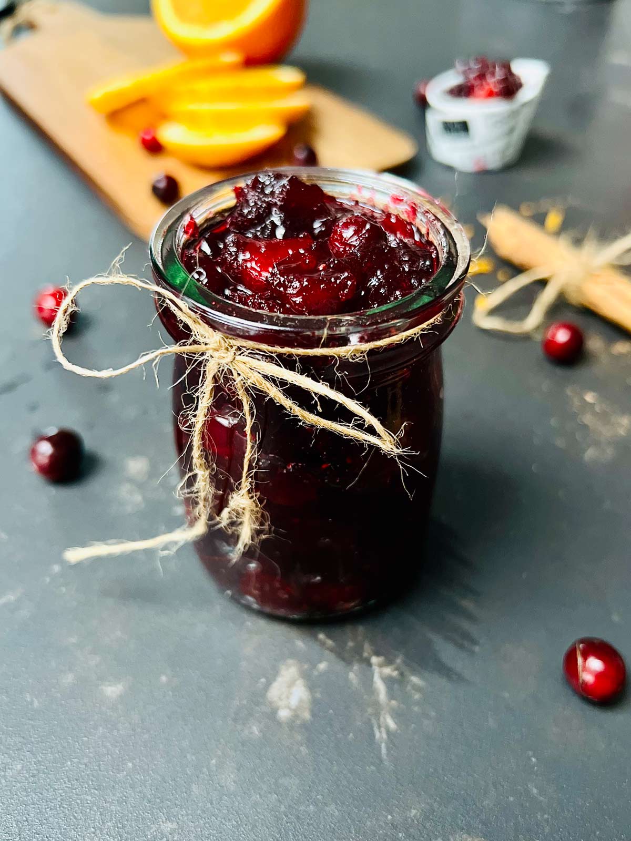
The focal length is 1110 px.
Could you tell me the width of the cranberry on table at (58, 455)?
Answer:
0.7 in
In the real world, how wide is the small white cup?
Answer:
2.4 in
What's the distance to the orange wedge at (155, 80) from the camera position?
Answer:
19.2 in
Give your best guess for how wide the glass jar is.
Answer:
2.6 in
